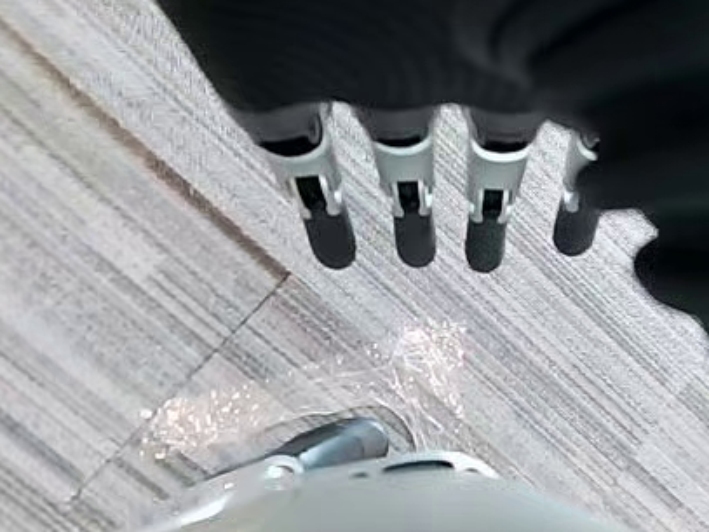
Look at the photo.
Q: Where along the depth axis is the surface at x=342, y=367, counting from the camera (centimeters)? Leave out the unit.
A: 57.8
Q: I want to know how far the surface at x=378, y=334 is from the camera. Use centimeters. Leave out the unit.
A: 57.8
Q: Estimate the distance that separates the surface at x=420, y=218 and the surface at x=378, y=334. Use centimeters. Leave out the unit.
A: 39.6
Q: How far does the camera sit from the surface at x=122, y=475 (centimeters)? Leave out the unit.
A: 59.3
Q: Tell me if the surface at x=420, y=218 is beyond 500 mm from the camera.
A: nope
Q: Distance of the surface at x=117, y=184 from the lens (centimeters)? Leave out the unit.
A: 60.9
